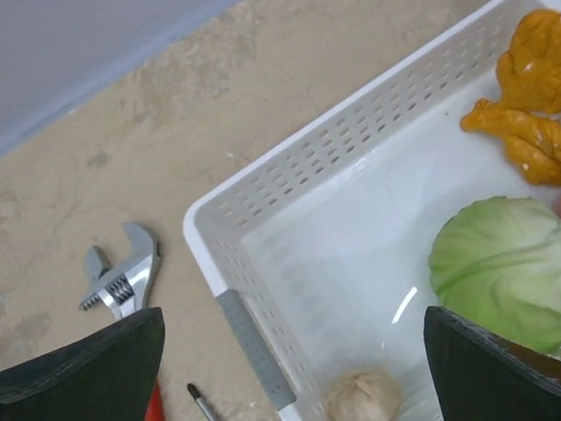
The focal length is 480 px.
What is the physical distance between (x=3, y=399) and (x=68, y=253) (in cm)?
40.6

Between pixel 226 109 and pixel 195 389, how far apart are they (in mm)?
245

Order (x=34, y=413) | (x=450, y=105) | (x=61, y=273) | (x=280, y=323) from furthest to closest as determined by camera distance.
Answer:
(x=61, y=273)
(x=450, y=105)
(x=280, y=323)
(x=34, y=413)

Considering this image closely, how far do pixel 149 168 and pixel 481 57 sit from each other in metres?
0.303

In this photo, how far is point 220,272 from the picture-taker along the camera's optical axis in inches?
12.42

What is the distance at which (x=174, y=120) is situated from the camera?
0.455m

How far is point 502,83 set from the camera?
1.077 ft

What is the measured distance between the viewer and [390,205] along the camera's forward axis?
1.242ft

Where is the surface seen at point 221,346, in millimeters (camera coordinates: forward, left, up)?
(387, 47, -109)

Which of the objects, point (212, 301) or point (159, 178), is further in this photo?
point (159, 178)

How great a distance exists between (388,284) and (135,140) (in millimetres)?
274

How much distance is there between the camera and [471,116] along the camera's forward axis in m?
0.362

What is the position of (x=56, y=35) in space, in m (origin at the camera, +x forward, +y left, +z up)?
(0.433, 0.204, 0.159)

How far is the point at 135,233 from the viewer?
0.419 meters

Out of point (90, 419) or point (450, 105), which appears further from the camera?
point (450, 105)

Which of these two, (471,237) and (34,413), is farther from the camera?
(471,237)

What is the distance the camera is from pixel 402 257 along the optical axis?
0.366 metres

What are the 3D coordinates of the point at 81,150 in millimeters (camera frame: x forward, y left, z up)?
(475, 197, 60)

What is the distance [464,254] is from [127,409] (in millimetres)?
222

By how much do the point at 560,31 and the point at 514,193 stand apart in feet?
0.403

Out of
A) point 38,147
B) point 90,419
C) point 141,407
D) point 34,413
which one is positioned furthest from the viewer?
point 38,147

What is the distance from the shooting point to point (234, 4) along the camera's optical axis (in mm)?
474

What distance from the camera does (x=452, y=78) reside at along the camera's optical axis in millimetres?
366
